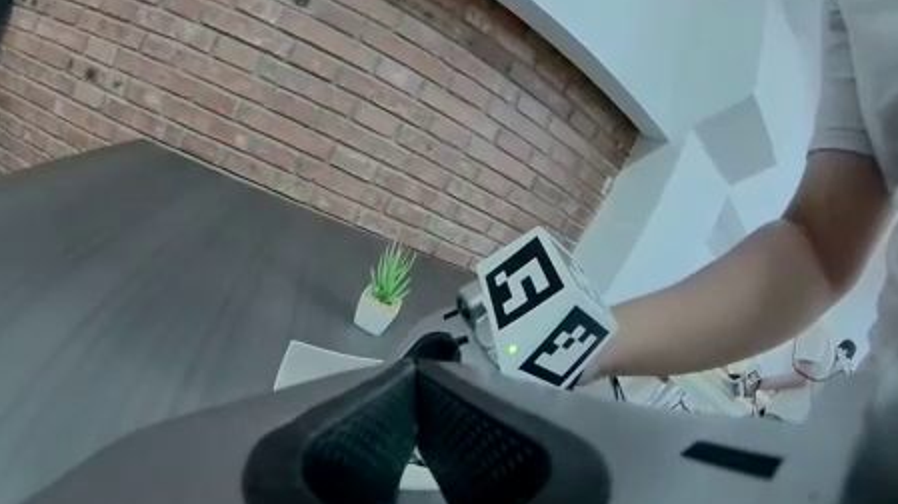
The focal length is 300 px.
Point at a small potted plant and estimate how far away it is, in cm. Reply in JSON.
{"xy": [383, 297], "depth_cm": 39.6}
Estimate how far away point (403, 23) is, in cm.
64.0
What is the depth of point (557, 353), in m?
0.158
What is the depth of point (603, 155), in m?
0.860
